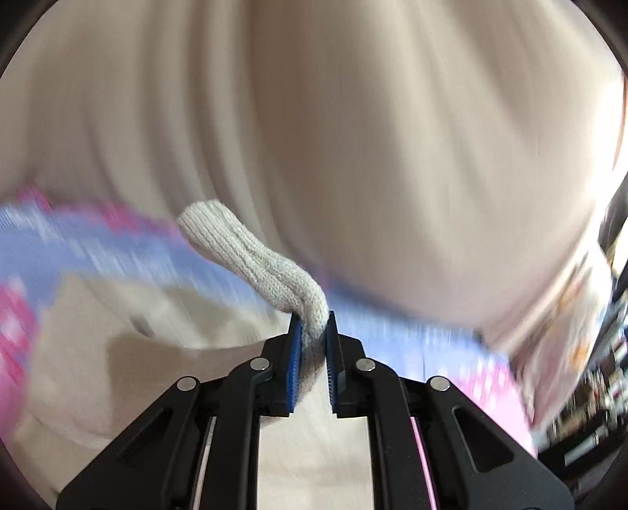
Work out which of the surface at <252, 146> and the surface at <347, 146> is closer to the camera. -> The surface at <347, 146>.
How far does the camera sit from the surface at <512, 270> in cm? -> 35 centimetres.
How far off is the surface at <252, 146> from the surface at <380, 427> in cm? -> 32 centimetres.
Compute the depth of the surface at <380, 427> in camera coordinates. Answer in cm. -> 5 centimetres.
From the camera's point of view, is the surface at <387, 180> more than 30 centimetres away? (yes/no) -> No.
between the surface at <504, 232> and the surface at <138, 376> which is further from camera -> The surface at <504, 232>.
